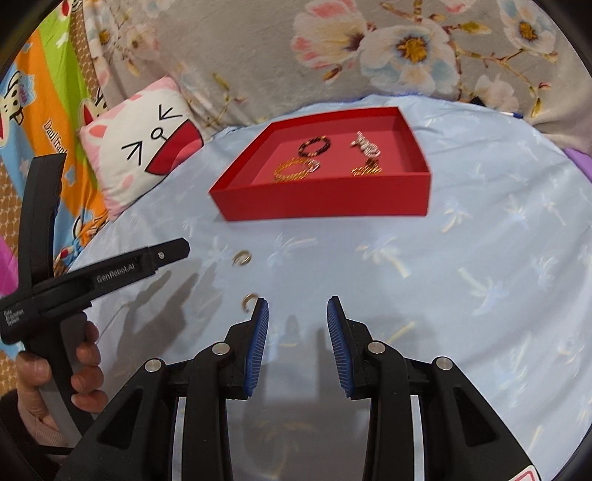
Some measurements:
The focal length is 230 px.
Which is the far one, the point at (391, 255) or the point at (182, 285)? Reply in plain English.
My answer is the point at (182, 285).
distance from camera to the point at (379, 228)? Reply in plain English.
About 21.1 cm.
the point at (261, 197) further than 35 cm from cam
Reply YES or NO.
NO
